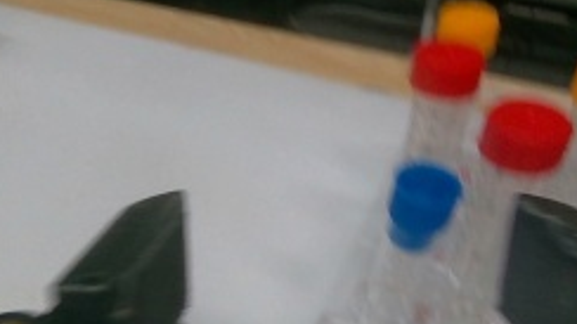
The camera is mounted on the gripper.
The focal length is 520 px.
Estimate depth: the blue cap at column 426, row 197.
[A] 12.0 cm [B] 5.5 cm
A
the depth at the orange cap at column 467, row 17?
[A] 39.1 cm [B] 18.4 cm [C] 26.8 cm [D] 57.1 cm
B
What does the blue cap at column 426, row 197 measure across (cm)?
1.4 cm
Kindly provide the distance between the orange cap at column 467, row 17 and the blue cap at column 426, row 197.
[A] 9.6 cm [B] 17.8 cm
A
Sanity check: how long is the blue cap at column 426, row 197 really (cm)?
2.1 cm
